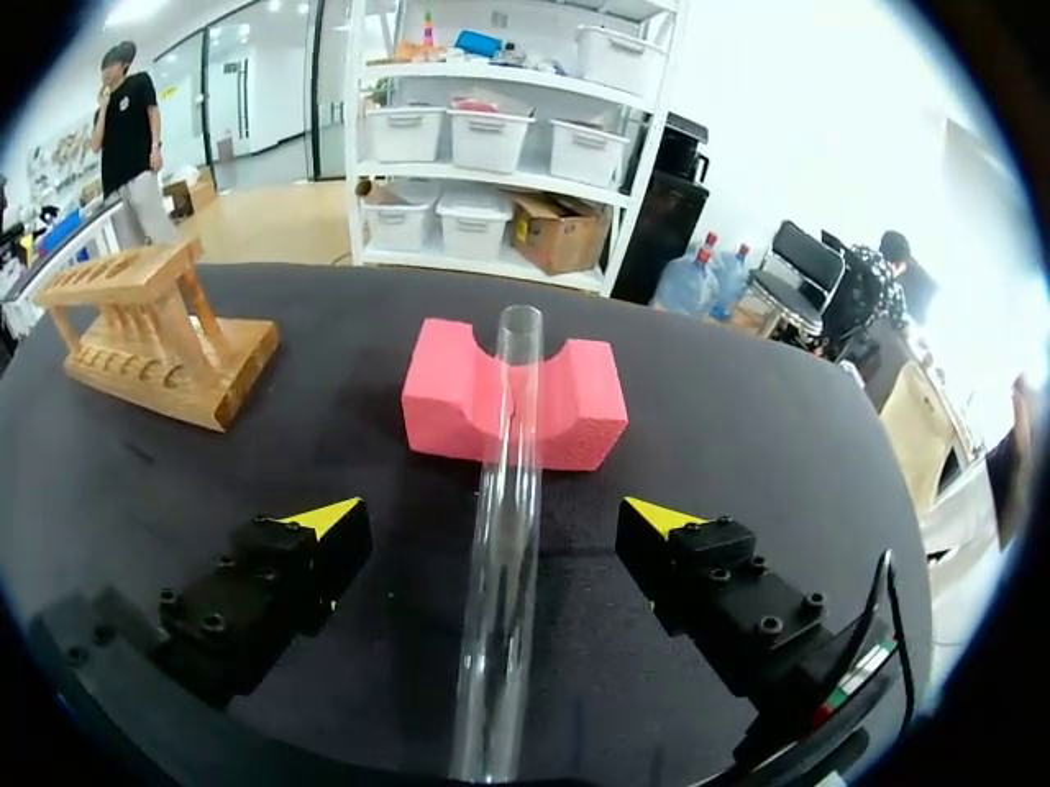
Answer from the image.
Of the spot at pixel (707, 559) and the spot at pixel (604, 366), the spot at pixel (707, 559) is higher.
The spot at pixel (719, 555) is 6 cm above the table.
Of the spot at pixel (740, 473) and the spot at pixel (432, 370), the spot at pixel (740, 473) is lower.
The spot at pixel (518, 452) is 3 cm above the table.
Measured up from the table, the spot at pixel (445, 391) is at 4 cm.
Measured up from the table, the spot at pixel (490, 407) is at 3 cm.
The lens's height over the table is 13 cm.
